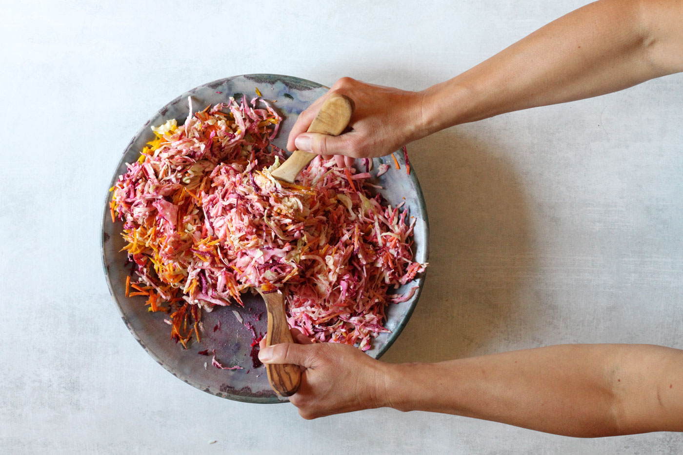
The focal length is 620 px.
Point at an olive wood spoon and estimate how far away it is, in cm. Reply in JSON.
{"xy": [278, 335], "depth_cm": 59.3}
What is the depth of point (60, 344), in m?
0.736
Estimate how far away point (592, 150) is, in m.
0.741
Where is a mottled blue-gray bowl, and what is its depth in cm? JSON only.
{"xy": [254, 306], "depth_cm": 67.4}
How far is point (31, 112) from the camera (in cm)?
74.4
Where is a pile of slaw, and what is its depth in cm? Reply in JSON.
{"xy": [257, 228], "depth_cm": 61.5}
